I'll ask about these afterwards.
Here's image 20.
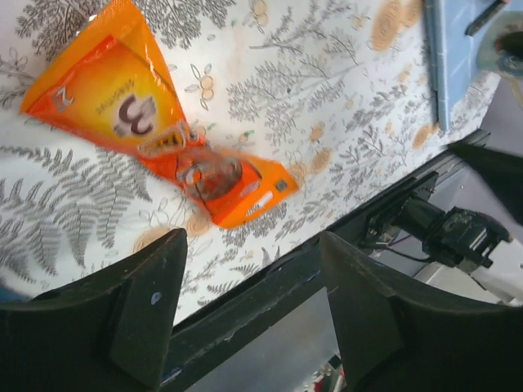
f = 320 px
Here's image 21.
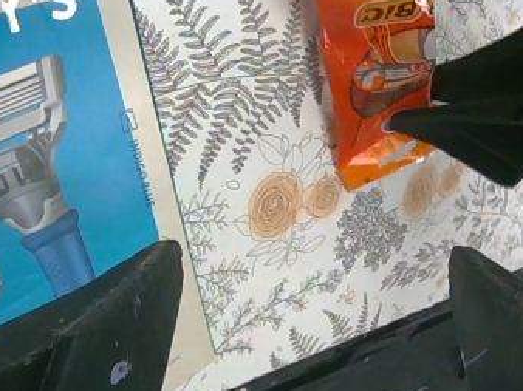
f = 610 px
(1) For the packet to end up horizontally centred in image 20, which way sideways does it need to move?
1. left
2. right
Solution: 2
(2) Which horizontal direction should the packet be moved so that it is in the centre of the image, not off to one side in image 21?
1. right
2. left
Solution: 2
